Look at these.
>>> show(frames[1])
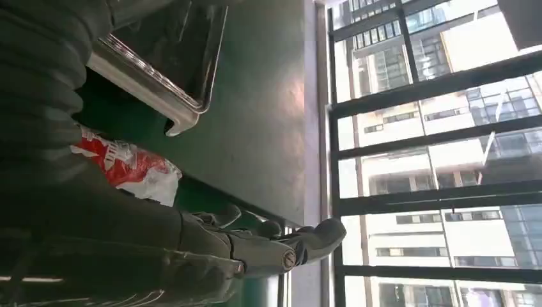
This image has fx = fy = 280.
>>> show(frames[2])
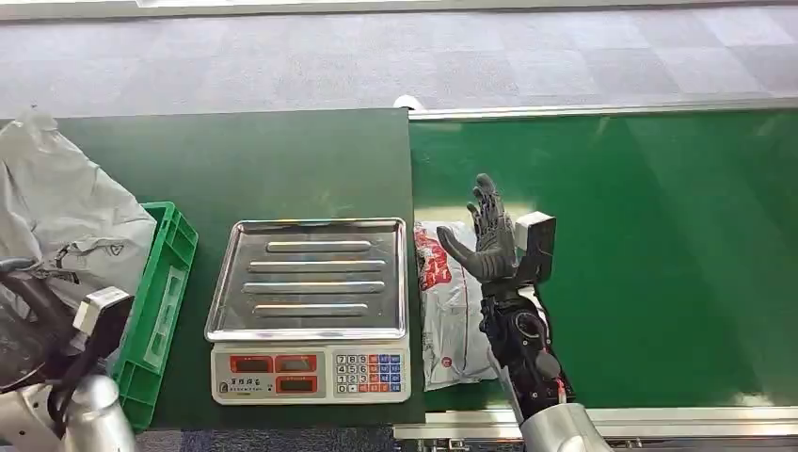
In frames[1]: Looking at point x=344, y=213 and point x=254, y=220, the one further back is point x=344, y=213.
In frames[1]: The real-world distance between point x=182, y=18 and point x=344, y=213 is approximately 2767 millimeters.
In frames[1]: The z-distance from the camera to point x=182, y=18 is 283 millimeters.
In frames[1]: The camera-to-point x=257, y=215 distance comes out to 520 millimeters.
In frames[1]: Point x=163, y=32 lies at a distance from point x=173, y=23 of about 20 millimeters.
